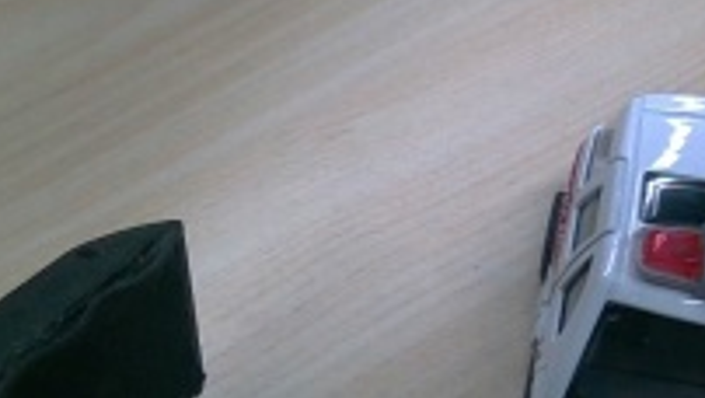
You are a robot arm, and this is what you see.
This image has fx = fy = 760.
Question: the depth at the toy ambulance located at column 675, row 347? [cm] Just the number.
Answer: 9.8

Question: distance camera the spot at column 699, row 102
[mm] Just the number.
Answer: 110

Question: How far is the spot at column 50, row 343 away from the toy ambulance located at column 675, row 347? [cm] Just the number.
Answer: 7.6

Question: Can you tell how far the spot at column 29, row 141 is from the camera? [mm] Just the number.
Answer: 164

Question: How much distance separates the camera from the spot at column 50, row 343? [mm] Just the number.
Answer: 69

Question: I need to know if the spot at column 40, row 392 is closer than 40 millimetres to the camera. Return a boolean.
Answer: false

